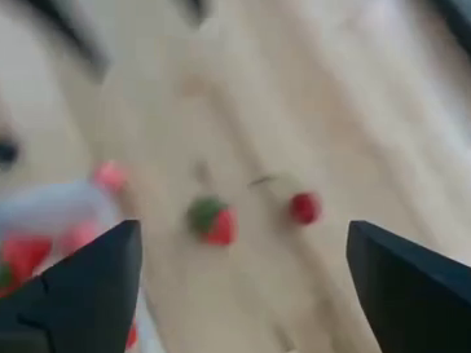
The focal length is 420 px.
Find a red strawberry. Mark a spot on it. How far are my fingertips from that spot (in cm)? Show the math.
Where the fingertips would meet: at (257, 239), depth ~ 10.9 cm
Red strawberry: at (25, 247), depth ~ 29.3 cm
Ahead = object depth - fingertip depth = 29.3 - 10.9 = 18.4 cm
Right of the fingertips ~ -14.3 cm
Down from the fingertips ~ 3.7 cm
Distance = sqrt(ahead**2 + right**2 + down**2) = sqrt(18.4**2 + (-14.3)**2 + 3.7**2) = 23.6 cm
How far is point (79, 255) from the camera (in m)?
0.083
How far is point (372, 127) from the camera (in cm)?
37.1
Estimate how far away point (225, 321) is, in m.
0.317
